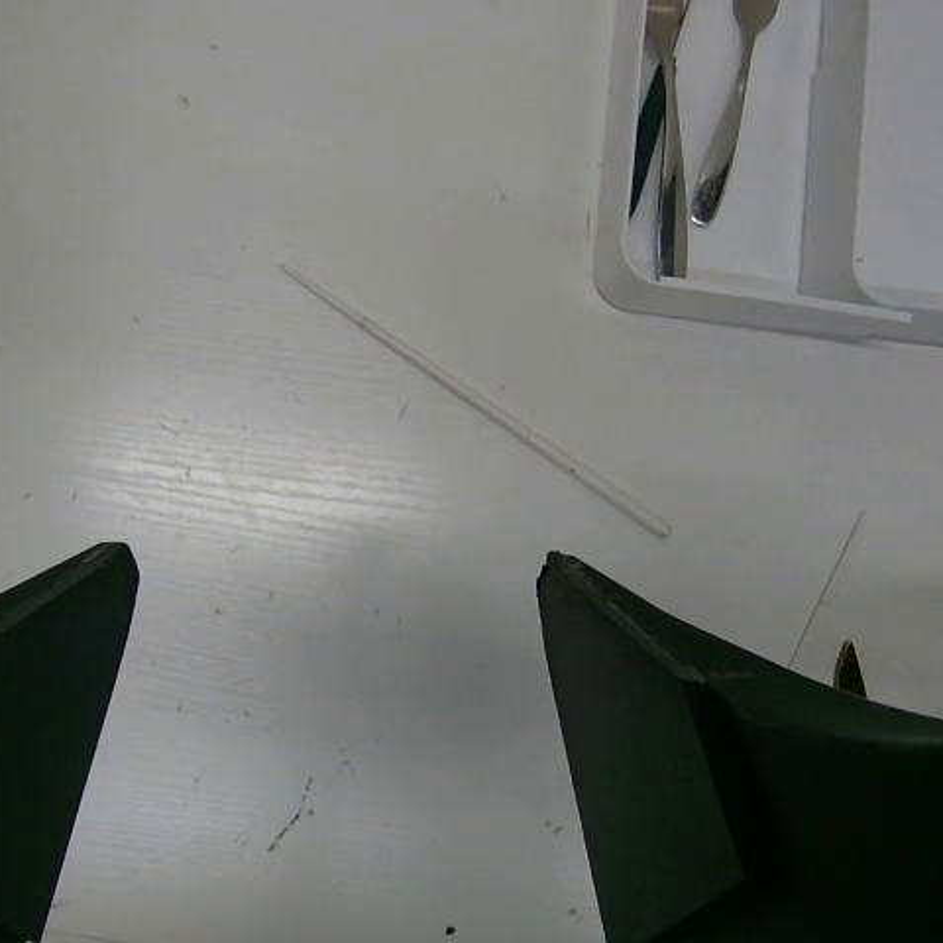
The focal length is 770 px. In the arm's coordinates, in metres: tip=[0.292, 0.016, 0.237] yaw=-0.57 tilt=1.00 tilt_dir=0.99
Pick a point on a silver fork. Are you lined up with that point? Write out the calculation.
Silver fork: at (670, 166)
Spot straight below the gripper: (342, 569)
Offset right in the picture ≈ 0.163 m
Offset up in the picture ≈ 0.202 m
Picture right, in the arm's axes = (cos(yaw), sin(yaw)) = (cos(-0.57), sin(-0.57)) = (0.842, -0.540)
Picture up, in the arm's axes = (-sin(yaw), cos(yaw)) = (0.540, 0.842)
Move = offset right × picture right + offset up × picture up = 0.163 × (0.842, -0.540) + 0.202 × (0.540, 0.842) = (0.246, 0.082) m
Goal = tip + move = (0.292, 0.016) + (0.246, 0.082) = (0.538, 0.098) m
Length of the move = √(0.246² + 0.082²) = 0.259 m
Lined up (within 0.02 m)? 0.259 ≥ 0.02, so no
